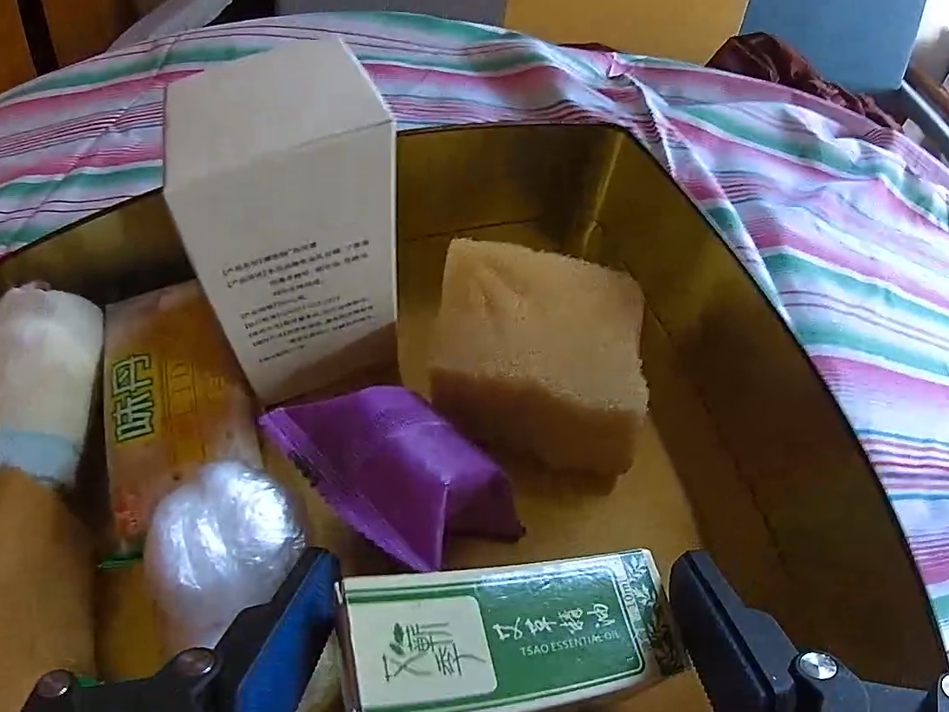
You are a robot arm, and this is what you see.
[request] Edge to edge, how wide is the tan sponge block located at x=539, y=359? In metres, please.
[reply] 0.063
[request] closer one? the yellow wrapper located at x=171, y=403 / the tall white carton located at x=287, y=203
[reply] tall white carton
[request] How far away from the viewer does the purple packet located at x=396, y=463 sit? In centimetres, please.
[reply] 11.9
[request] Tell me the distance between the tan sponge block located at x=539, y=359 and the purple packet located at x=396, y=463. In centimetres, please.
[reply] 5.0
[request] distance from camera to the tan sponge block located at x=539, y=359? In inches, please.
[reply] 5.7
